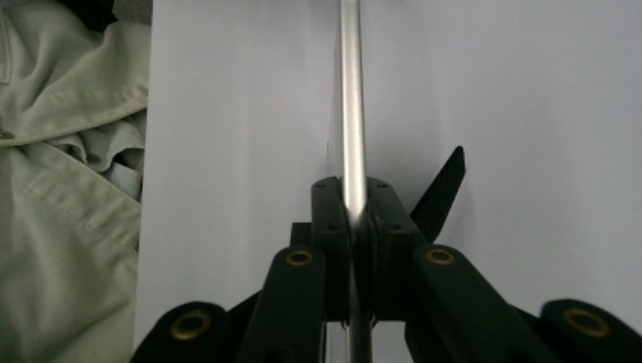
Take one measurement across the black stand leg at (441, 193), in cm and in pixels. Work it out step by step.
Actual size ≈ 2.0 cm
Opposite edges: (429, 187), (454, 199)
Apparent size = sqrt((454 - 429)^2 + (199 - 187)^2) = 28 px
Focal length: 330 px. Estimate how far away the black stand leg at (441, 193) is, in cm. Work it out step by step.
Depth = focal length * actual size / apparent size = 330 * 2.0 / 28 = 23.6 cm
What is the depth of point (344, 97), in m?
0.096
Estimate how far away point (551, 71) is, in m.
0.256
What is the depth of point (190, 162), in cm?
27.6
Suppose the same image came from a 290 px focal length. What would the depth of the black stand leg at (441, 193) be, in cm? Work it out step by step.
Depth = focal length * actual size / apparent size = 290 * 2.0 / 28 = 20.7 cm
